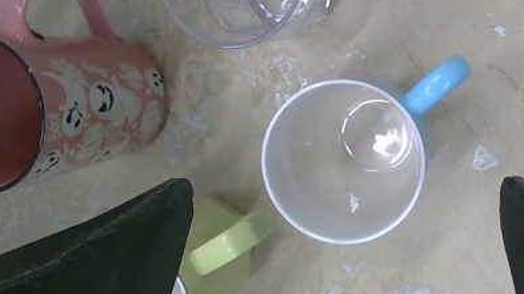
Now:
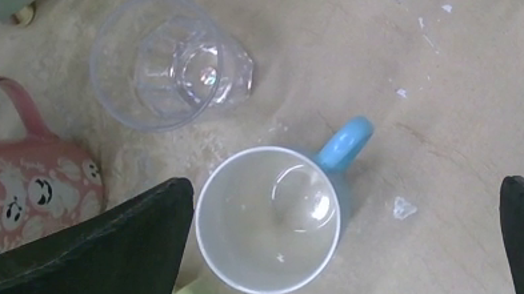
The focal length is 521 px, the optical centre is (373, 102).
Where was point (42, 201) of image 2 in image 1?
[102, 108]
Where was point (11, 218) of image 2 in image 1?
[71, 124]
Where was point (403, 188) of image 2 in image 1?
[487, 137]
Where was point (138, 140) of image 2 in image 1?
[203, 51]
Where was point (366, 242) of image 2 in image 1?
[437, 190]
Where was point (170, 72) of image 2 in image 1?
out of view
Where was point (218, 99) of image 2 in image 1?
[291, 15]
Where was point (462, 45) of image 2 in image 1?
out of view
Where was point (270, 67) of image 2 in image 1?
out of view
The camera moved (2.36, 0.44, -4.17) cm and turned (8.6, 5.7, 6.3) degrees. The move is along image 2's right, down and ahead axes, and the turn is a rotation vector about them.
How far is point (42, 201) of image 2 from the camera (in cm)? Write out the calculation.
Same point in image 1: (102, 108)
Lens distortion: too large to triangulate
Depth by eye: about 32.9 cm
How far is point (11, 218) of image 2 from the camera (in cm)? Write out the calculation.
Same point in image 1: (71, 124)
Lens distortion: too large to triangulate
Depth by eye: about 30.3 cm
